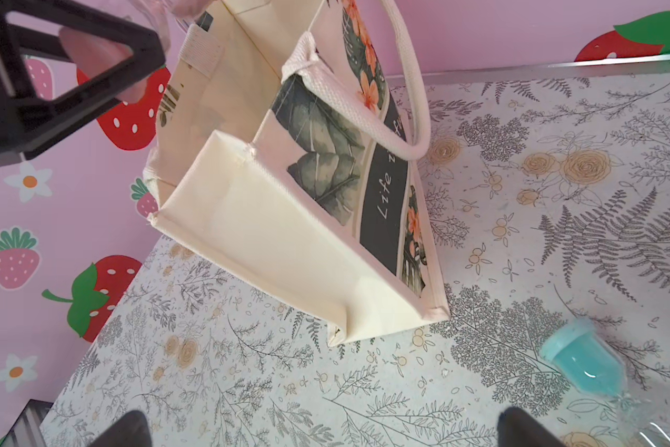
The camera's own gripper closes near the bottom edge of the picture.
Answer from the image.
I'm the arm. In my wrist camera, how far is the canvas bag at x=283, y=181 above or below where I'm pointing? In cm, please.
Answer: Up: 2.0 cm.
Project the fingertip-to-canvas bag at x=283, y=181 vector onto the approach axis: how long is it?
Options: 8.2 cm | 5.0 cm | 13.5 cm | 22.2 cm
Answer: 13.5 cm
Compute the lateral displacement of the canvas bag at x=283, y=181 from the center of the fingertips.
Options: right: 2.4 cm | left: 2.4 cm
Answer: left: 2.4 cm
